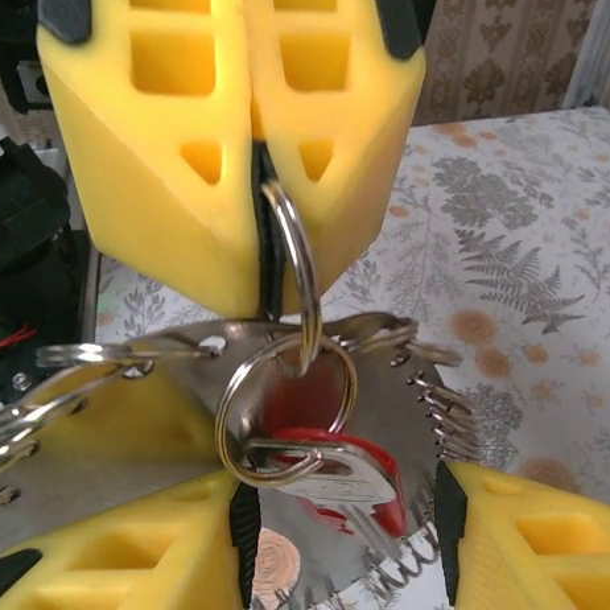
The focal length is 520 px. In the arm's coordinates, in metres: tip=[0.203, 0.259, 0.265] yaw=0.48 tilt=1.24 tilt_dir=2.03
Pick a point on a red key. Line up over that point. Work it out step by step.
Red key: pixel (349, 483)
Going straight down, the gripper lands at: (348, 489)
Offset right in the image ≈ 0.000 m
Offset up in the image ≈ 0.001 m
Image right, in the arm's axes = (cos(yaw), sin(yaw)) = (cos(0.48), sin(0.48)) = (0.887, 0.462)
Image up, in the arm's axes = (-sin(yaw), cos(yaw)) = (-0.462, 0.887)
Move = offset right × image right + offset up × image up = 0.000 × (0.887, 0.462) + 0.001 × (-0.462, 0.887) = (0.000, 0.001) m
New position = tip + move = (0.203, 0.259) + (0.000, 0.001) = (0.203, 0.260) m
Distance to move = √(0.000² + 0.001²) = 0.001 m
Lined up before moving (within 0.02 m)? 0.001 < 0.02, so yes
